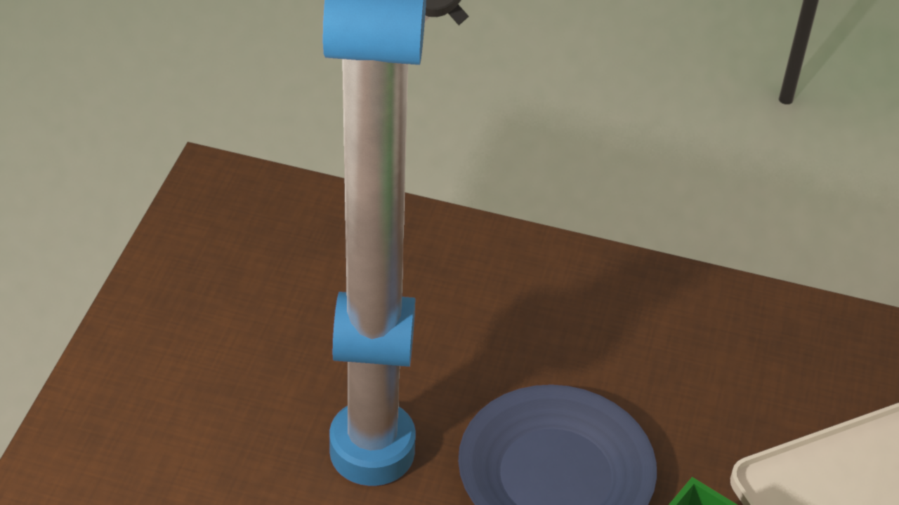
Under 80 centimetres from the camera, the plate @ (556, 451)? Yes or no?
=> no
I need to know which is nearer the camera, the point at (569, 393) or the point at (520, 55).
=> the point at (569, 393)
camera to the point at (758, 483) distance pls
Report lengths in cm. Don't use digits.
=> one hundred fifty-one centimetres
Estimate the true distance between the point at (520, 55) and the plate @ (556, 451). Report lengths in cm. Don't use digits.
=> one hundred eighty-one centimetres
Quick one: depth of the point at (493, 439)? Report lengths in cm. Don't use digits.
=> one hundred fifty-three centimetres
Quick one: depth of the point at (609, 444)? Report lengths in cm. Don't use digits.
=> one hundred fifty-three centimetres
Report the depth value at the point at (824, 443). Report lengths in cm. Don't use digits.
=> one hundred fifty-five centimetres
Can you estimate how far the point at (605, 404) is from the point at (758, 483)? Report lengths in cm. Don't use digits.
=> sixteen centimetres
